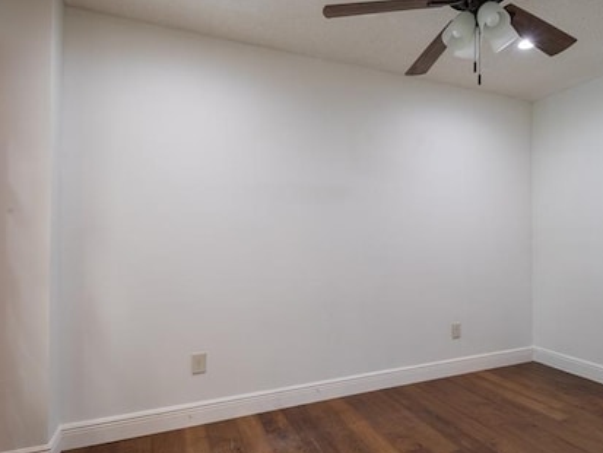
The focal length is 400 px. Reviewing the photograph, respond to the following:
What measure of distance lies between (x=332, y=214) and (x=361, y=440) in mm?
1511

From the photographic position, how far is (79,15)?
2.48 metres

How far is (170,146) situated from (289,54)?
1073 mm

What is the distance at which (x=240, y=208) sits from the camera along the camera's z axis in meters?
2.73

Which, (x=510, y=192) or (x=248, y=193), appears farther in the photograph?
(x=510, y=192)

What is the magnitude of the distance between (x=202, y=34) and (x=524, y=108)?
295 centimetres

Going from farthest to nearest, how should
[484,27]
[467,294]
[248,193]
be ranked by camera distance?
[467,294] > [248,193] > [484,27]

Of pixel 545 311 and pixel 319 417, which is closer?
pixel 319 417

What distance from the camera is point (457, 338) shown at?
130 inches

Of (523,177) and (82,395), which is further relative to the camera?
(523,177)

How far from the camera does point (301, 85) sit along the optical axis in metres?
2.90

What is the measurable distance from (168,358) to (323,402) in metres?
1.11

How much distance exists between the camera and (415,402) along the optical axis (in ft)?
9.08

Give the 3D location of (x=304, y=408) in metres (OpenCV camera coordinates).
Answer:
(0.03, 1.27, 2.76)

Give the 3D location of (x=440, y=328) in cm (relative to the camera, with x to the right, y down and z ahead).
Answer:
(119, 87, 325)

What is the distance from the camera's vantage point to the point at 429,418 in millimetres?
2509

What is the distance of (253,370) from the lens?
2728 mm

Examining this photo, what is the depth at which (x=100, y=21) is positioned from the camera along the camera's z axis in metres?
2.51

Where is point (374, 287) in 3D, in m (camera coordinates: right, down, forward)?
(0.58, 0.48, 3.05)

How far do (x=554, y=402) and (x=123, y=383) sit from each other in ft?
9.44

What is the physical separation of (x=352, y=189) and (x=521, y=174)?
71.9 inches

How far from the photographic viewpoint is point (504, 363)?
344 centimetres

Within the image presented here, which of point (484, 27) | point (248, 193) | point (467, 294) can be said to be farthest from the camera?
point (467, 294)
